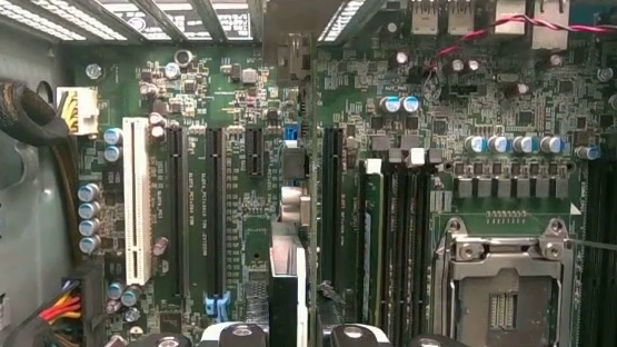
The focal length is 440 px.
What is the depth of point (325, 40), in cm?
21.4
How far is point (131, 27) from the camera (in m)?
0.19
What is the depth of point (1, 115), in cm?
16.7
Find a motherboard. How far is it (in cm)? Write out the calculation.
Position in the image: (446, 166)
Edges: (80, 159), (585, 210)
Size in the image = sqrt((585 - 80)^2 + (210 - 159)^2) = 508 px
Physical size: about 27.4 cm
Distance from the camera = focal length * physical size / size in the image = 440 * 27.4 / 508 = 23.7 cm
